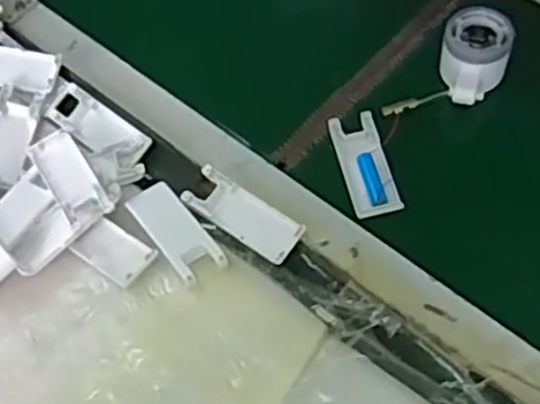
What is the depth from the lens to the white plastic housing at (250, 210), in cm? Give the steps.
Opposite edges: (184, 191), (286, 258)
True size across the line of sight ≈ 10.2 cm
Size in the image = √((286 − 184)² + (258 − 191)²) = 122 px
Focal length ≈ 740 px
Distance from the camera = focal length × true size / size in the image = 740 × 10.2 / 122 = 61.9 cm
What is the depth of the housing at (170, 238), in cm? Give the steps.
Opposite edges: (156, 183), (222, 267)
True size across the line of sight ≈ 8.8 cm
Size in the image = √((222 − 156)² + (267 − 183)²) = 107 px
Distance from the camera = focal length × true size / size in the image = 740 × 8.8 / 107 = 60.9 cm
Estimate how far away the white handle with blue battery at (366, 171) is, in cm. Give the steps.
Opposite edges: (335, 117), (368, 219)
True size across the line of sight ≈ 9.2 cm
Size in the image = √((368 − 335)² + (219 − 117)²) = 107 px
Distance from the camera = focal length × true size / size in the image = 740 × 9.2 / 107 = 63.6 cm
